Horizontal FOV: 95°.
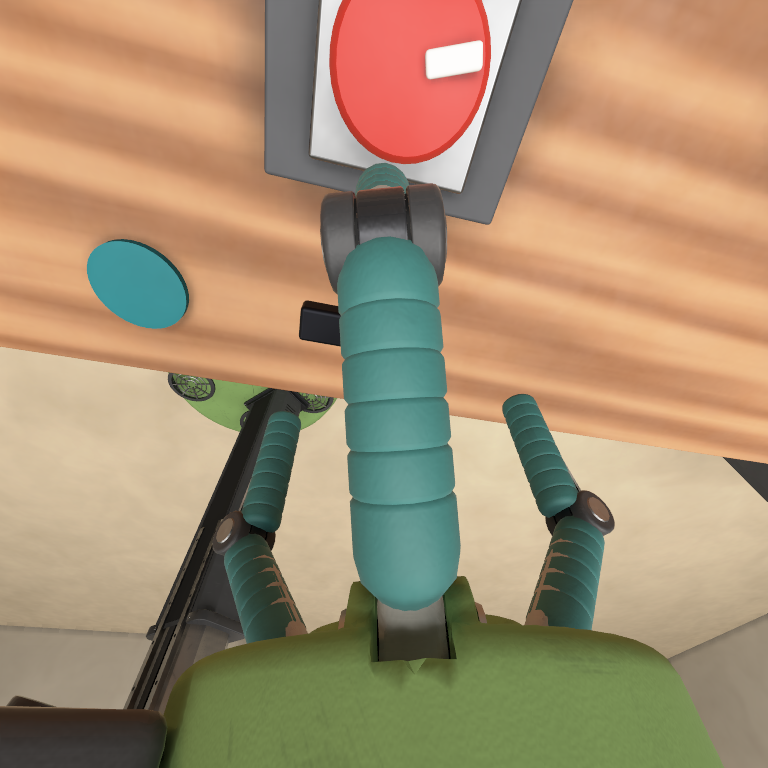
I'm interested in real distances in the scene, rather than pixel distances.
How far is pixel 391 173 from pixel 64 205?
0.263 meters

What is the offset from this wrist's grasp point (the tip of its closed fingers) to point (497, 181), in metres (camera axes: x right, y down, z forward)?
(0.053, -0.093, 0.045)

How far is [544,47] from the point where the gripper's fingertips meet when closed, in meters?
0.146

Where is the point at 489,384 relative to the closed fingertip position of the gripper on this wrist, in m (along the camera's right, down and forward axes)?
(0.091, 0.010, 0.187)

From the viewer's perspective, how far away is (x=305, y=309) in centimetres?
16.2

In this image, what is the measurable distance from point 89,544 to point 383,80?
9.384 ft

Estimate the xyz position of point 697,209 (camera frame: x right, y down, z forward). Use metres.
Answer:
(0.207, -0.115, 0.232)

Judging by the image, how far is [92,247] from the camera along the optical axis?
243mm

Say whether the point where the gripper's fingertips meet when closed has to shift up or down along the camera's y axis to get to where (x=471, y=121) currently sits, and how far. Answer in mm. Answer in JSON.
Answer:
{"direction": "up", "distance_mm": 96}

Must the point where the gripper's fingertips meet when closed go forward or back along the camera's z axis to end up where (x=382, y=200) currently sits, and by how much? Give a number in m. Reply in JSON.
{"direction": "back", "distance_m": 0.088}

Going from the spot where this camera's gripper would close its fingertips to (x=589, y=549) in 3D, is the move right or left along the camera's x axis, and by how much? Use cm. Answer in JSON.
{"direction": "right", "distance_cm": 5.4}

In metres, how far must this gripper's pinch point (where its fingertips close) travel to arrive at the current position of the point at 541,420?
0.061

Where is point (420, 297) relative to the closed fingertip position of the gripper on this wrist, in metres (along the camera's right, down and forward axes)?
(0.000, -0.001, -0.089)

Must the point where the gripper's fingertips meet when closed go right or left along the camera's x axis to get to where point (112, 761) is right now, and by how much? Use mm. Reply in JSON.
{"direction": "left", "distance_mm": 32}

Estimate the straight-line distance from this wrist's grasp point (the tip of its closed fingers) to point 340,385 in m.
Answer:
0.192

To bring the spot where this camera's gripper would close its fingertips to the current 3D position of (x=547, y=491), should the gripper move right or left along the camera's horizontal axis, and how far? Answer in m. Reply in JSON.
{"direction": "right", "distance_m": 0.049}

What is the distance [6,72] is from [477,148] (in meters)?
0.252

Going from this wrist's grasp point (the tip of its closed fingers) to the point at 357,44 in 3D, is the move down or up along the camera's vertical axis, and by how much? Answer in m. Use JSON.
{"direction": "up", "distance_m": 0.110}

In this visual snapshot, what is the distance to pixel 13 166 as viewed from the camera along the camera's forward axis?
0.700 ft

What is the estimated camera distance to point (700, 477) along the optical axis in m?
1.776
